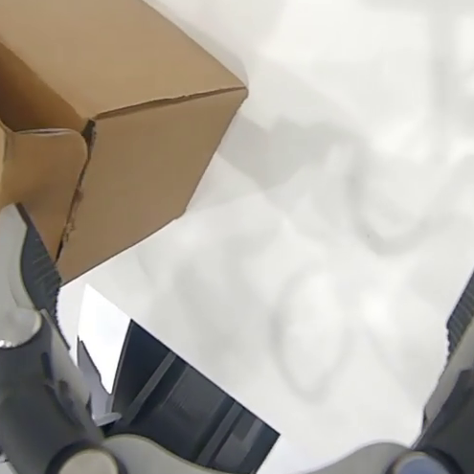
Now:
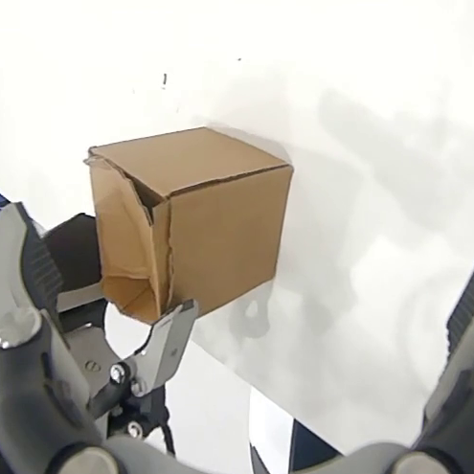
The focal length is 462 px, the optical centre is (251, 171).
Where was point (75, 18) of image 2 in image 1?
out of view
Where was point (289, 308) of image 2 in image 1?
[188, 229]
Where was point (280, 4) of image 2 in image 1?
out of view
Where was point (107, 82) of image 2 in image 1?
out of view
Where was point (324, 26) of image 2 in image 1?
out of view
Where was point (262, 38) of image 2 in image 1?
out of view
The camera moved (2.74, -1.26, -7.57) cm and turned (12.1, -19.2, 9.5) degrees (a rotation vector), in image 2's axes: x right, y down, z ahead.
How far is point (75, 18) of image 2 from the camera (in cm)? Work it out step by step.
Same point in image 1: out of view, so can't triangulate
Estimated depth ≈ 38.8 cm
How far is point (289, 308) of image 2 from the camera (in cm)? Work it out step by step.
Same point in image 1: (188, 229)
Lens distortion: small
Without the rotation = (188, 229) rotated by (-12.1, 19.2, -9.5) degrees = (365, 332)
Disparity in x = 365 - 289 = 76 px
Pixels from centre = 365 - 251 = 114 px
Depth = (focal length × move right - pixels from centre × move ahead) / disparity = (462 × 2.74 - 114 × (-7.57)) / 76 = (1265.88 - (-862.98)) / 76 = 2128.86 / 76 = 28.0 cm
